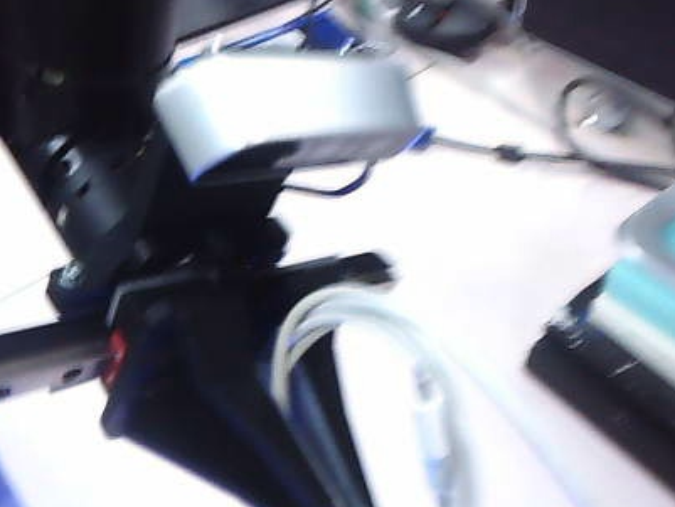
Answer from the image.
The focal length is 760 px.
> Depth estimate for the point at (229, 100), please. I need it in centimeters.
17.4 cm.
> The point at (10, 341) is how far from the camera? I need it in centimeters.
20.5 cm.
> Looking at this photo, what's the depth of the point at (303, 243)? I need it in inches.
25.4 in.
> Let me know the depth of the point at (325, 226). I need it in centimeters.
65.5 cm.
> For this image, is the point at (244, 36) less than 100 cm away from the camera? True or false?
True.
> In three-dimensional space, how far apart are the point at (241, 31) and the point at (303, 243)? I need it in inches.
13.6 in.
